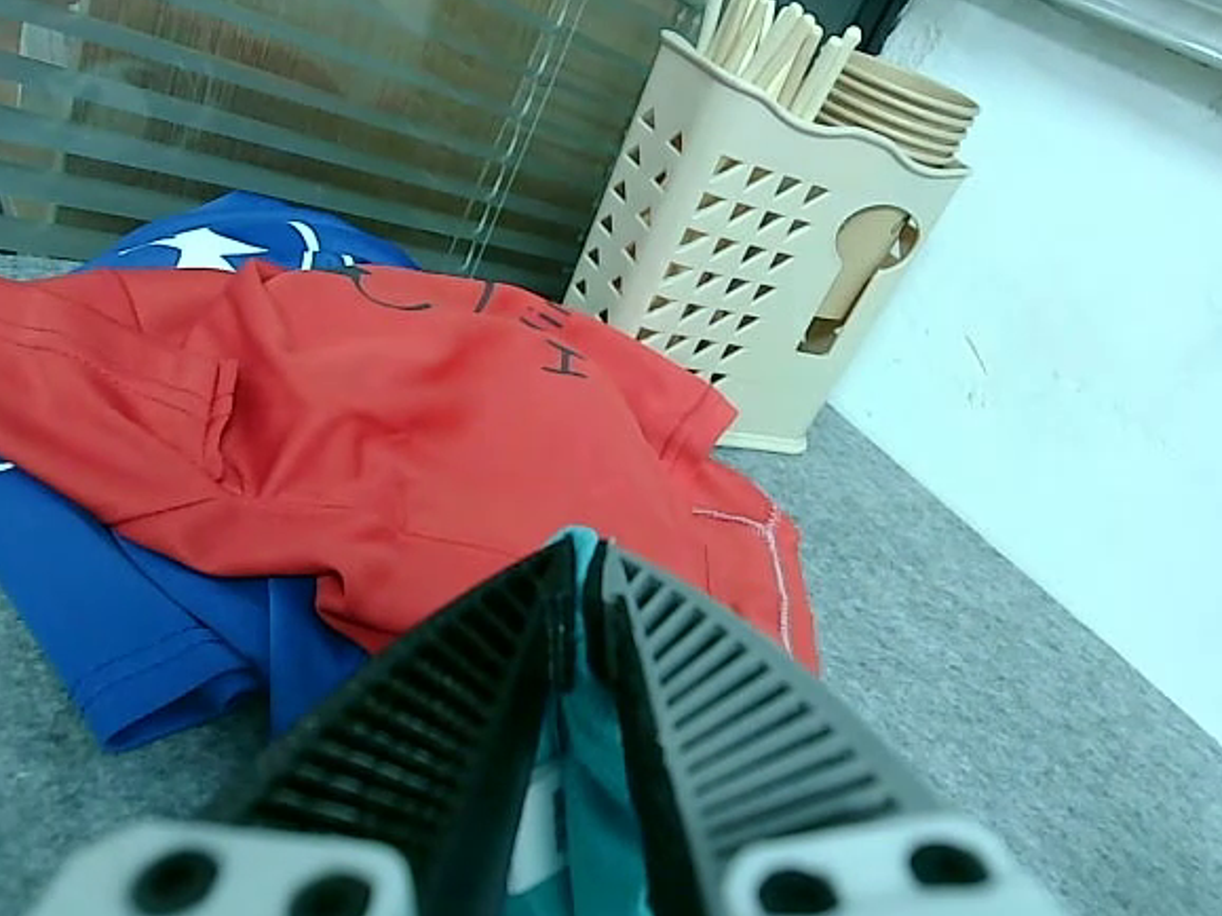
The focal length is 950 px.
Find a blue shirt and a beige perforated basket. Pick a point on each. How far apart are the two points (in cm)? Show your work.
Blue shirt: at (77, 619), depth: about 21.1 cm
Beige perforated basket: at (794, 279), depth: about 44.3 cm
Difference across the image: about 23.0 cm
Depth difference = 44.3 - 21.1 = 23.2 cm
Total distance = sqrt(difference across the image^2 + depth difference^2) = sqrt(23.0^2 + 23.2^2) = 32.7 cm
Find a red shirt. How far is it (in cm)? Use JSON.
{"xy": [437, 450], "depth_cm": 28.2}
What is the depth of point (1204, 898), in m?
0.34
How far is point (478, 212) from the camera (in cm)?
53.6
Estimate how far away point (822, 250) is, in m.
0.44
